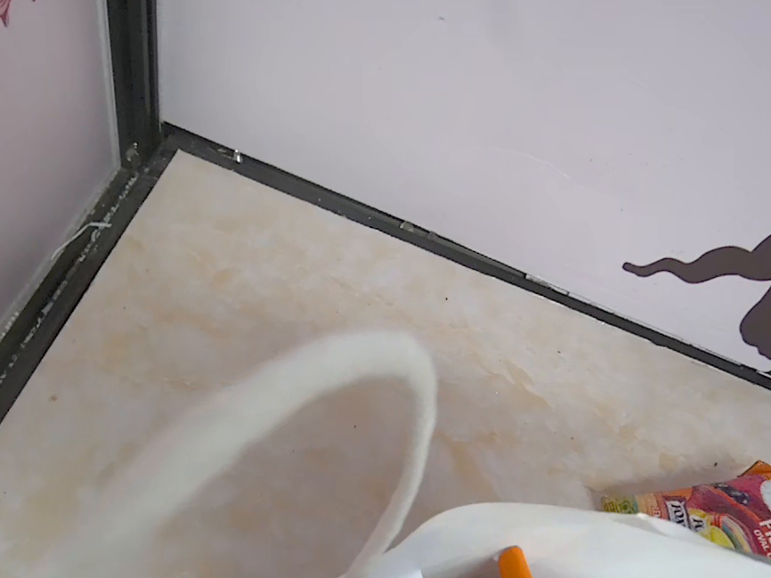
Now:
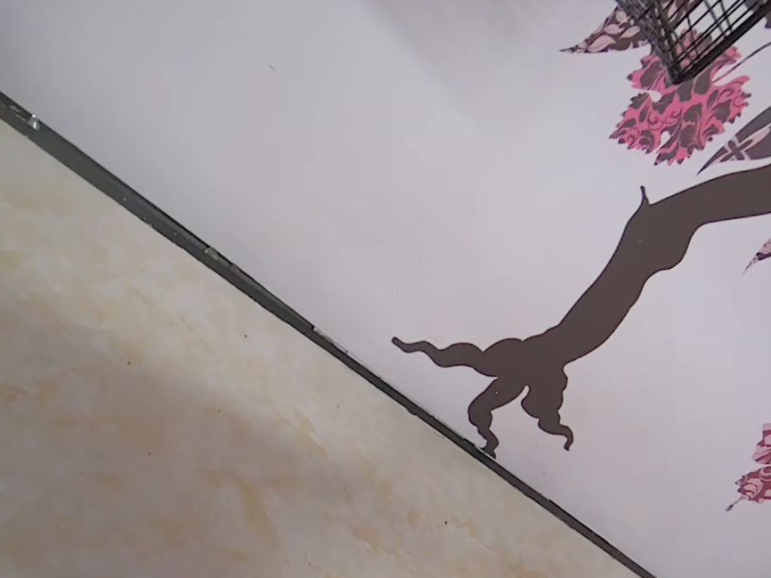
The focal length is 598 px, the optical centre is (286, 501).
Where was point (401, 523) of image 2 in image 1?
[652, 469]
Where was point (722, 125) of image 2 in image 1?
out of view
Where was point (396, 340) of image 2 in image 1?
[628, 265]
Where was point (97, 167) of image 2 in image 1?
[293, 178]
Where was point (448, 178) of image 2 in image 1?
[666, 59]
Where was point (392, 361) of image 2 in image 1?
[625, 290]
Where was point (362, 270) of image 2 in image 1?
[575, 197]
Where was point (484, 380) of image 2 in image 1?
[759, 287]
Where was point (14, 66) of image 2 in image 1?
[217, 113]
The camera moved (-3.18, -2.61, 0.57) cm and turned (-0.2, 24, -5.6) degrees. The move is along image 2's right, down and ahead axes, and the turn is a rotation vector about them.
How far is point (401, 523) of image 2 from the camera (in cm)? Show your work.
Match in image 1: (652, 469)
Lens distortion: small
Without the rotation = (652, 469) rotated by (0.2, -24, 5.6) degrees = (366, 491)
Shift in x = 366 − 401 = -35 px
Pixels from centre = 366 − 286 = 80 px
Depth = (focal length × move right − pixels from centre × move ahead) / shift = (598 × (-3.18) − 80 × 0.57) / (-35) = (-1901.64 − 45.6) / (-35) = -1947.24 / (-35) = 55.6 cm
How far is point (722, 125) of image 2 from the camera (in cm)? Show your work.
Match in image 1: out of view, so can't triangulate
Depth ≈ 43.2 cm
